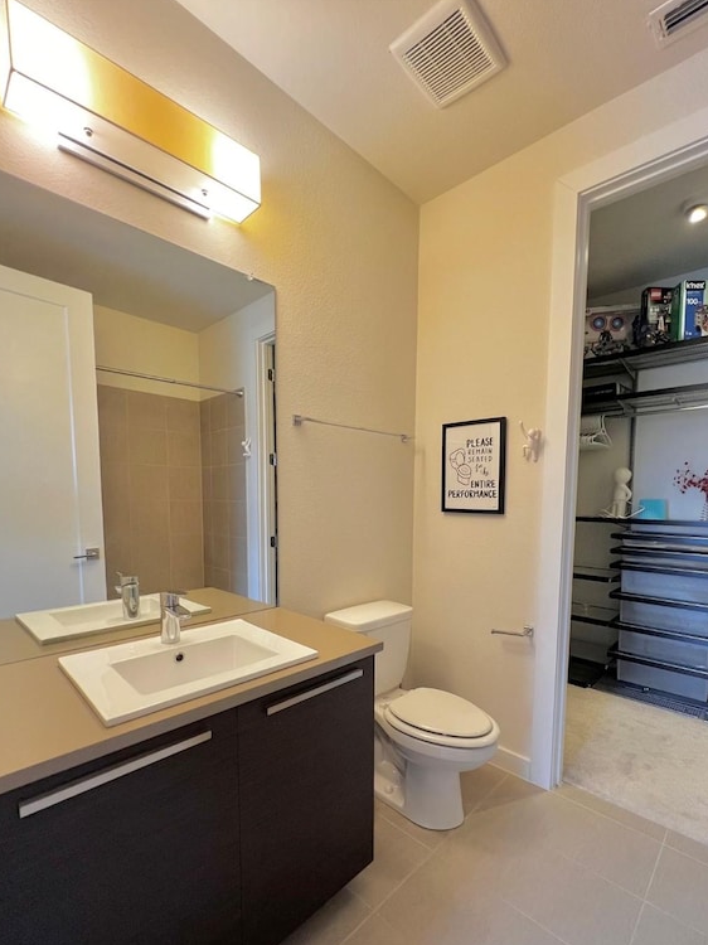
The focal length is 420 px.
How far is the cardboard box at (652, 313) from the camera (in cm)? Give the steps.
Edge pixels: (656, 286), (652, 345)
Actual size ≈ 36.1 cm
Size in the image = sqrt((656 - 652)^2 + (345 - 286)^2) = 59 px
Depth = focal length * actual size / size in the image = 420 * 36.1 / 59 = 257.0 cm
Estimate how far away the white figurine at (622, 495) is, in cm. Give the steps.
Edge pixels: (625, 467), (619, 518)
Actual size ≈ 34.6 cm
Size in the image = sqrt((625 - 619)^2 + (518 - 467)^2) = 51 px
Depth = focal length * actual size / size in the image = 420 * 34.6 / 51 = 284.9 cm
